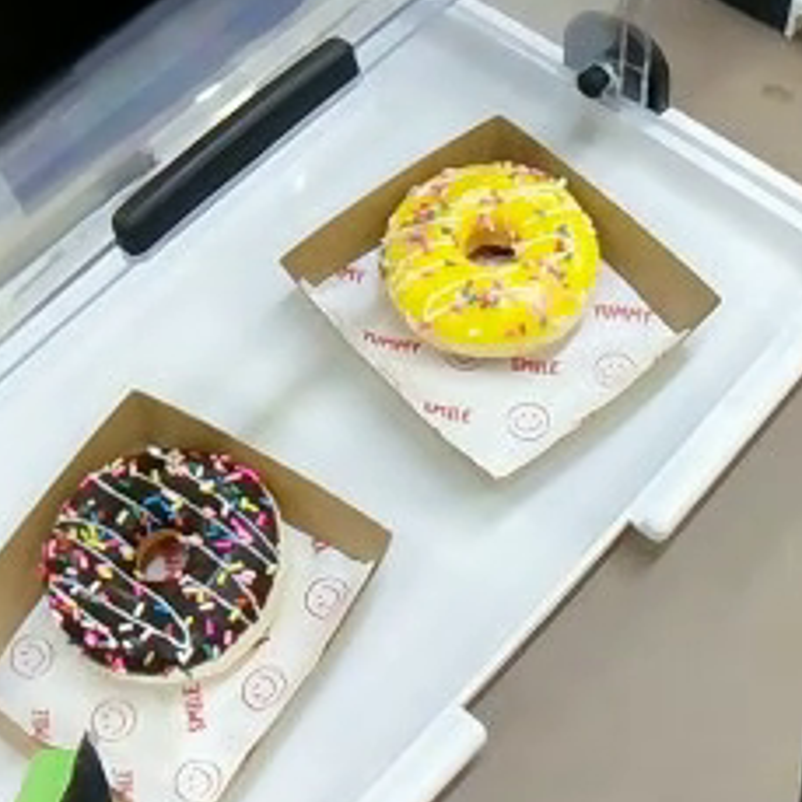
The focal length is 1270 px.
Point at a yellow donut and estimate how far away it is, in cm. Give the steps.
Location: (488, 246)
Opposite edges: (383, 259), (597, 259)
Size in pixels = 597 − 383 = 214 px
Real size ≈ 9.1 cm
Depth = focal length × real size ÷ size in pixels = 1270 × 9.1 ÷ 214 = 54.0 cm
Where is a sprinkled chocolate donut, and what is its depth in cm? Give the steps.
Location: (159, 562)
Opposite edges: (161, 450), (161, 674)
Size in pixels = 674 − 450 = 224 px
Real size ≈ 8.7 cm
Depth = focal length × real size ÷ size in pixels = 1270 × 8.7 ÷ 224 = 49.3 cm
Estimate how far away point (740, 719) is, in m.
0.463
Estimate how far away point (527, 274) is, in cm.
52.9
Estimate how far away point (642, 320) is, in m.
0.547
